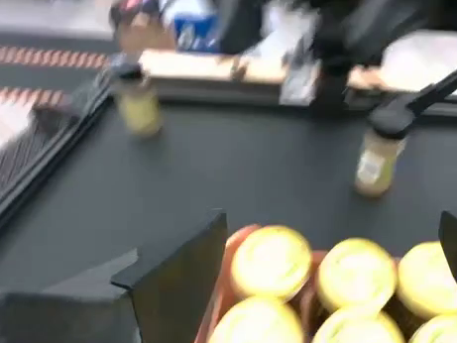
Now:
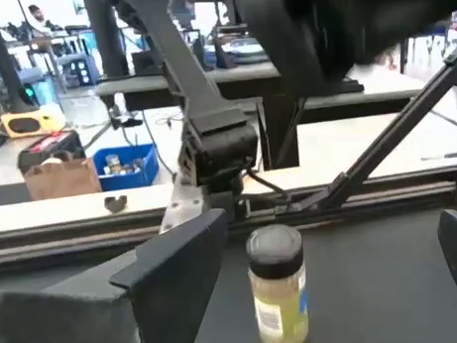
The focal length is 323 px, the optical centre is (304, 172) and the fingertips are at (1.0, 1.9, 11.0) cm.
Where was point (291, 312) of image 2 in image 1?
[388, 167]
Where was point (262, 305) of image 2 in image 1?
[369, 158]
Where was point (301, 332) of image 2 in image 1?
[387, 183]
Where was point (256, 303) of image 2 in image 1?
[361, 158]
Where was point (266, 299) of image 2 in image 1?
[373, 154]
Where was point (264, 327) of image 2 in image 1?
[364, 173]
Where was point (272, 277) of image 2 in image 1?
[385, 139]
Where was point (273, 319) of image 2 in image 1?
[373, 169]
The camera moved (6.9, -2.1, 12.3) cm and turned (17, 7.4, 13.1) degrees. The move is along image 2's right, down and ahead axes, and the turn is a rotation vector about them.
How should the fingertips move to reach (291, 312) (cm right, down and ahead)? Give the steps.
Match in image 1: (388, 167)
Lens distortion: small
Without the rotation = (388, 167) rotated by (-17, -7.4, -13.1) degrees = (354, 249)
Parallax in x = 354 − 291 = 63 px
Pixels from centre = 354 − 304 = 50 px
Depth = (focal length × move right − pixels from centre × move ahead) / parallax = (323 × 6.9 − 50 × 12.3) / 63 = (2228.7 − 615) / 63 = 1613.7 / 63 = 25.6 cm
Right of the camera = (x − centre x) × depth / focal length = (291 − 304) × 25.6 / 323 = -1.0 cm
Down from the camera = (y − centre y) × depth / focal length = (312 − 172) × 25.6 / 323 = 11.1 cm
Offset = (right, down, depth) − fingertips = (-1.0, 11.1, 25.6) − (1.0, 1.9, 11.0) = (-2.0, 9.2, 14.6) cm
Between the fingers? no
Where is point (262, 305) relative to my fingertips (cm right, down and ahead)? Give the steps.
Match in image 1: (369, 158)
Lens distortion: small
Without the rotation = (369, 158) rotated by (-17, -7.4, -13.1) degrees = (334, 244)
Parallax in x = 334 − 262 = 72 px
Pixels from centre = 334 − 304 = 30 px
Depth = (focal length × move right − pixels from centre × move ahead) / parallax = (323 × 6.9 − 30 × 12.3) / 72 = (2228.7 − 369) / 72 = 1859.7 / 72 = 25.8 cm
Right of the camera = (x − centre x) × depth / focal length = (262 − 304) × 25.8 / 323 = -3.4 cm
Down from the camera = (y − centre y) × depth / focal length = (305 − 172) × 25.8 / 323 = 10.6 cm
Offset = (right, down, depth) − fingertips = (-3.4, 10.6, 25.8) − (1.0, 1.9, 11.0) = (-4.4, 8.7, 14.8) cm
Between the fingers? no
